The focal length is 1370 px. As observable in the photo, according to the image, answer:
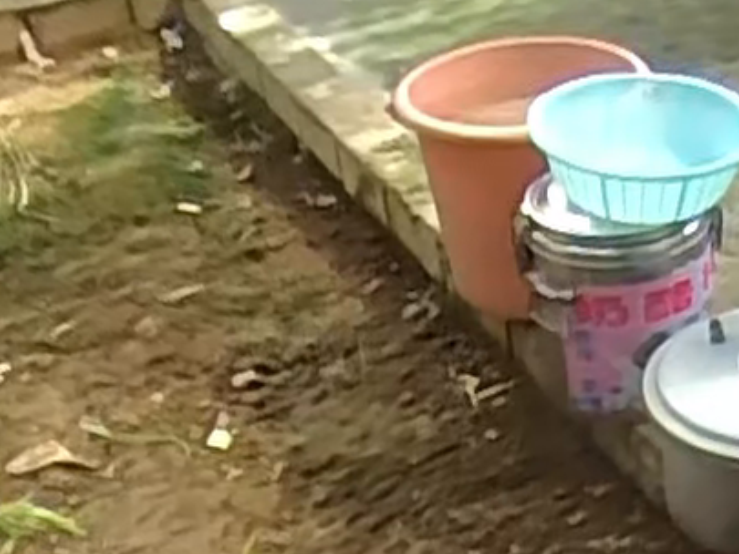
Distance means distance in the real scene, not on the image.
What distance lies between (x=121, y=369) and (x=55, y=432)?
0.188m

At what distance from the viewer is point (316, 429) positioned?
2.146 m

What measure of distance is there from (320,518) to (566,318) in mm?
469

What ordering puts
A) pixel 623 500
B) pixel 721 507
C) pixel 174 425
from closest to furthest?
pixel 721 507, pixel 623 500, pixel 174 425

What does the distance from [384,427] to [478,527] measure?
312mm

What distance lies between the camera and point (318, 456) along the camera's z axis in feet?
6.640

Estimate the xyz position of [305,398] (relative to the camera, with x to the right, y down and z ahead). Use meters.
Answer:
(-0.098, 0.197, 2.265)

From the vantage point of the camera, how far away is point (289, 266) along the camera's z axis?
267.7 centimetres

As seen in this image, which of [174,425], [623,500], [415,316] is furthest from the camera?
[415,316]

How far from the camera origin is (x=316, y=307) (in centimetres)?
251.4

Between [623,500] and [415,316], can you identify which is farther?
[415,316]

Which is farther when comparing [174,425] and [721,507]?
[174,425]

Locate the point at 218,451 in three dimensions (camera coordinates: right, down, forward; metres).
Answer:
(-0.220, 0.262, 2.118)

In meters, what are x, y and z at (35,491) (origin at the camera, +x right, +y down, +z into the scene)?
(-0.467, 0.310, 2.081)

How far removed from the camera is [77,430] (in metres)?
2.235

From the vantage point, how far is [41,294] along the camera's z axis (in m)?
2.615

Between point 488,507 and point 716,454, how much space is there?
1.877ft

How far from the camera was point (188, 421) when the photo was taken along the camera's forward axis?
7.213ft

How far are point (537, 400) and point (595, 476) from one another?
0.676 ft

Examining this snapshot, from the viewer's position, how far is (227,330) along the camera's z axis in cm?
249.2

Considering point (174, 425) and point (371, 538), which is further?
point (174, 425)

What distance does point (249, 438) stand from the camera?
215.7 cm

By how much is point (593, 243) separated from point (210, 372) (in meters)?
0.860
